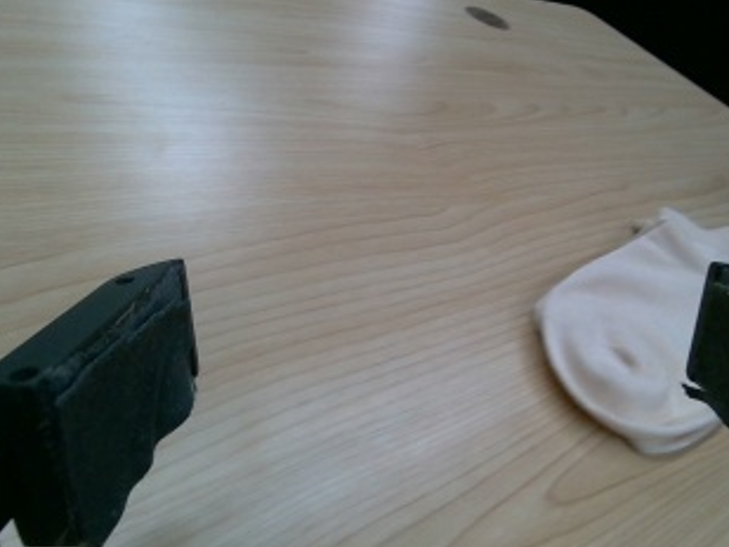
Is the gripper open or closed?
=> It is open.
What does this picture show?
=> Two dark gripper fingers are held over a light wooden table, with a crumpled pale cream piece of fabric lying on the right side.
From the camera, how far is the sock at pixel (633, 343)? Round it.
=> about 21 cm
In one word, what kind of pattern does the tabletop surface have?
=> Woodgrain
